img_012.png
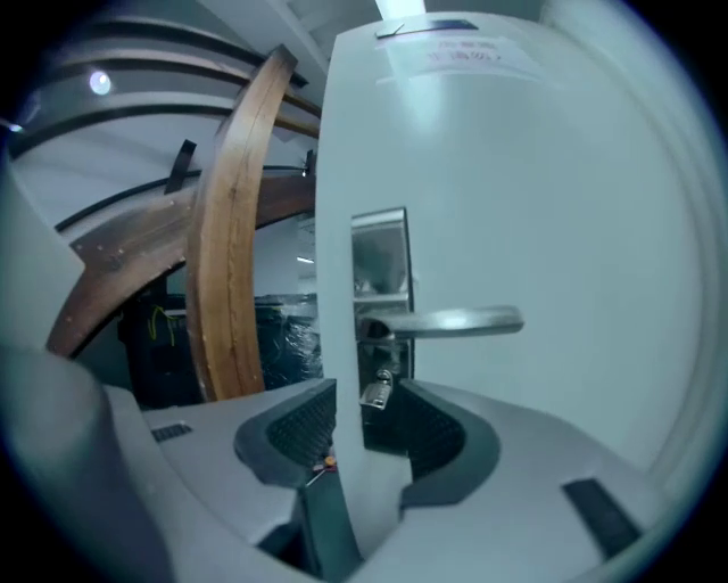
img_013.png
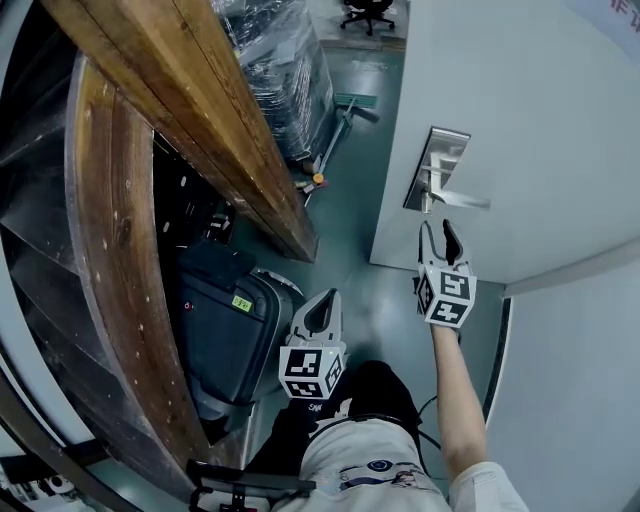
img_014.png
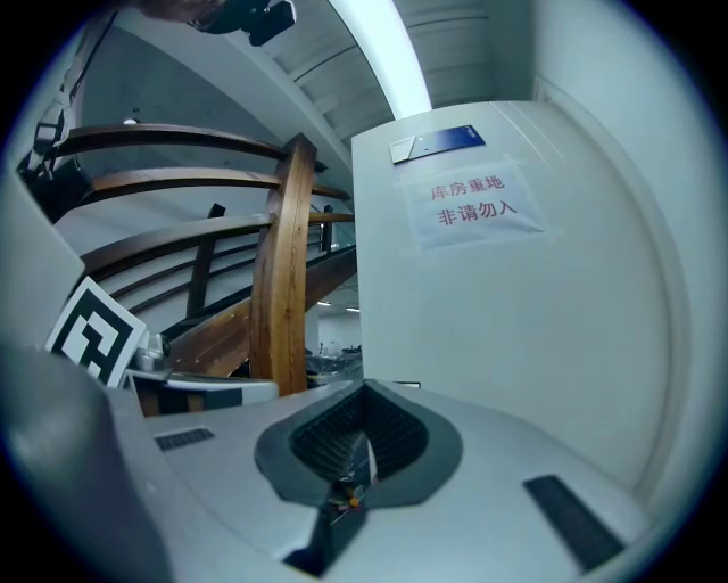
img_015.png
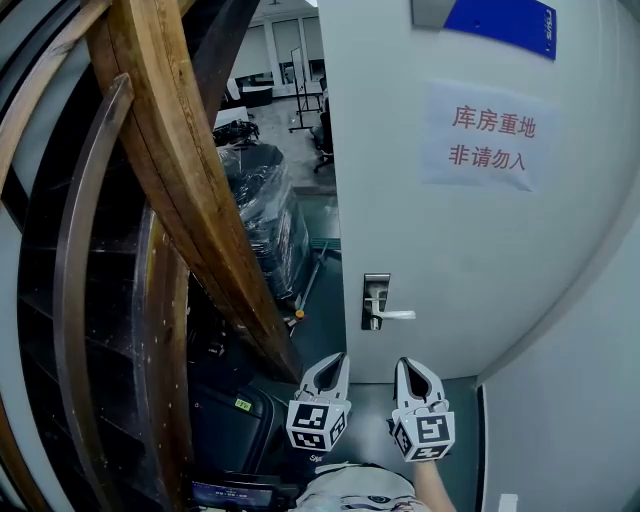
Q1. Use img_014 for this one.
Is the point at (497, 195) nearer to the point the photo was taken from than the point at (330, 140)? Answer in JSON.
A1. {"value": true}

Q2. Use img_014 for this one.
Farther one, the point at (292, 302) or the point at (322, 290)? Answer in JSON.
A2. {"value": "point at (322, 290)"}

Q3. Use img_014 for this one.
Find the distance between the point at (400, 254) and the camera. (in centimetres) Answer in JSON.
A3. {"value_cm": 38.0}

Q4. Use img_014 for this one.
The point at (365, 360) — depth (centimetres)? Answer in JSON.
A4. {"value_cm": 36.9}

